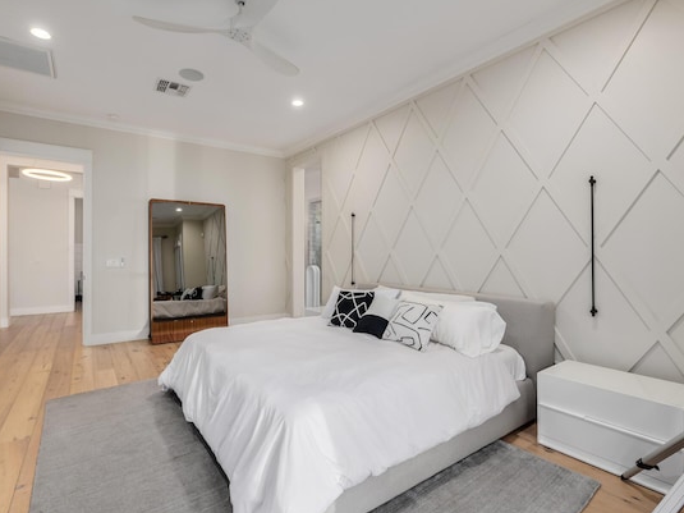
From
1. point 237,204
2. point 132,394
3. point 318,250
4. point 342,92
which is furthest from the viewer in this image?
point 318,250

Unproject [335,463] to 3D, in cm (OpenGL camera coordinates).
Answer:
(-3, -82, -139)

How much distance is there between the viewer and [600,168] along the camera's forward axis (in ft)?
7.86

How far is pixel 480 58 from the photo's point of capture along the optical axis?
293cm

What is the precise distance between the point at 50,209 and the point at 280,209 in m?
4.76

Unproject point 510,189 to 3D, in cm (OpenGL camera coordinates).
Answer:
(128, 51, -282)

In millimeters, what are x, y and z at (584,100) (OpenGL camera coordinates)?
(1591, 1031, -2460)

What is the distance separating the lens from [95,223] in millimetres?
4092

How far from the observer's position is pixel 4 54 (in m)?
2.63

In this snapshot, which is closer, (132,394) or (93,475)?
(93,475)

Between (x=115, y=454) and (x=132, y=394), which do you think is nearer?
(x=115, y=454)

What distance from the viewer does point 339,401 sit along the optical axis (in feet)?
5.07

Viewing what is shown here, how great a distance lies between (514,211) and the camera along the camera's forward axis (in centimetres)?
280

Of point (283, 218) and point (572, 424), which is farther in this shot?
point (283, 218)

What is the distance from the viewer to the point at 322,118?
4.20 m

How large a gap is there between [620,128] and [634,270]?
34.5 inches

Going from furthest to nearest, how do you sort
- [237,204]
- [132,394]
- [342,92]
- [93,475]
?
[237,204]
[342,92]
[132,394]
[93,475]

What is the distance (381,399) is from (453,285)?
1796 mm

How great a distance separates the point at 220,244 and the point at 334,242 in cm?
173

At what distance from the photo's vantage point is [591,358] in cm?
245

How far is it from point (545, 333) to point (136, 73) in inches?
155

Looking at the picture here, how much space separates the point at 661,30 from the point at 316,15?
205 centimetres

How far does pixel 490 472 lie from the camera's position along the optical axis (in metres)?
1.94
